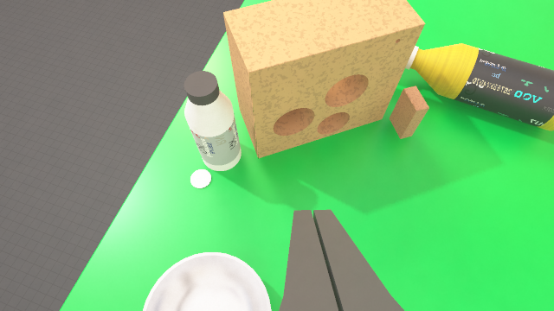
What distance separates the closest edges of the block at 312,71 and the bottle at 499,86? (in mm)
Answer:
46
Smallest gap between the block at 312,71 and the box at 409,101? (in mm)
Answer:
9
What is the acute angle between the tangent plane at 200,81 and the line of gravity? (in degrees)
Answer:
90
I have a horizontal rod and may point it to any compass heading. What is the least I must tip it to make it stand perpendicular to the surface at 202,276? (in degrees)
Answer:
54
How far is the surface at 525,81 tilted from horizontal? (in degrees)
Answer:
26
